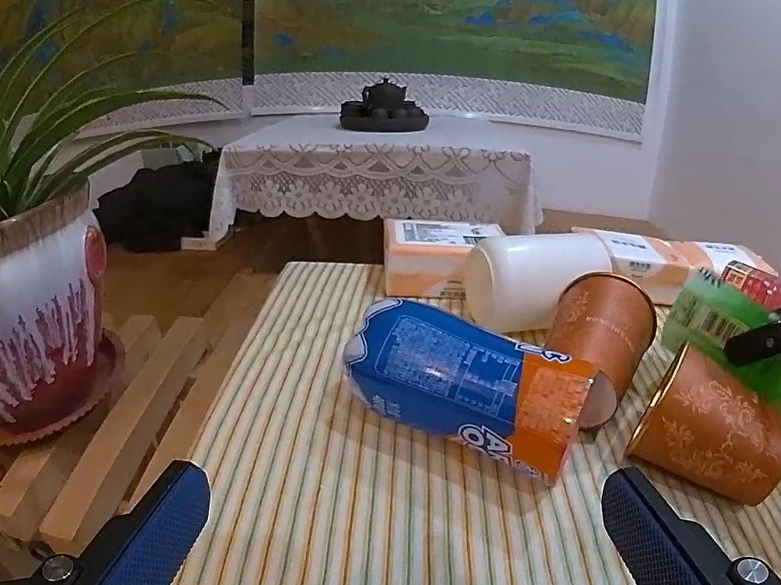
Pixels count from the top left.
To place the green cup seen at (x=704, y=311) at the potted plant, the robot would have to move it horizontally to the left in the image.
Left/right direction to push the green cup seen at (x=704, y=311) to the blue-and-orange cup seen at (x=466, y=385): left.
